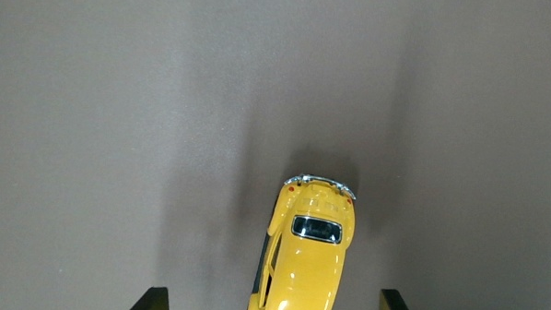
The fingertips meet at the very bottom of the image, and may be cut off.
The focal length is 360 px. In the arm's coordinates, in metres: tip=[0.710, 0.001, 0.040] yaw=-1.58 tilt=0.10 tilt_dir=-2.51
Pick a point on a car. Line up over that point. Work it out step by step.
Car: at (300, 280)
Going straight down, the gripper lands at: (275, 277)
Offset right in the image ≈ 0.013 m
Offset up in the image ≈ -0.001 m
Image right, in the arm's axes = (cos(yaw), sin(yaw)) = (cos(-1.58), sin(-1.58)) = (-0.009, -1.000)
Image up, in the arm's axes = (-sin(yaw), cos(yaw)) = (1.000, -0.009)
Move = offset right * image right + offset up * image up = 0.013 * (-0.009, -1.000) + (-0.001) * (1.000, -0.009) = (-0.001, -0.013) m
Target = tip + move = (0.710, 0.001) + (-0.001, -0.013) = (0.709, -0.012) m
Length of the move = sqrt((-0.001)^2 + (-0.013)^2) = 0.013 m
Lined up to begin with (within 0.02 m)? 0.013 < 0.02, so yes
